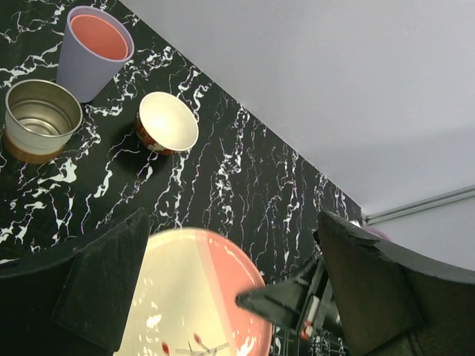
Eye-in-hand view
Answer false or true: in the wrist camera view, the gripper is to the left of the lilac tumbler.
false
To slide the lilac tumbler to the nearest side edge of the photo, which way should it move, right or left?
left
Would the right arm have the shorter reach to the bowl at (165, 122), if arms stood at the photo's left and right edges?
no
